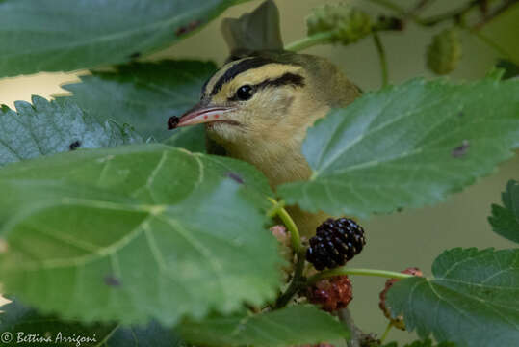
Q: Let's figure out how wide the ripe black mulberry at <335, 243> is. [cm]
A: 0.9 cm.
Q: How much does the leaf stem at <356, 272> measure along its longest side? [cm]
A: 2.1 cm.
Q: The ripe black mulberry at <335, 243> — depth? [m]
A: 0.212 m.
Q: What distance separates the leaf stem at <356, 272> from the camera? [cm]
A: 20.2 cm.
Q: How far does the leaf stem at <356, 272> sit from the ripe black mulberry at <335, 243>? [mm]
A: 12 mm.
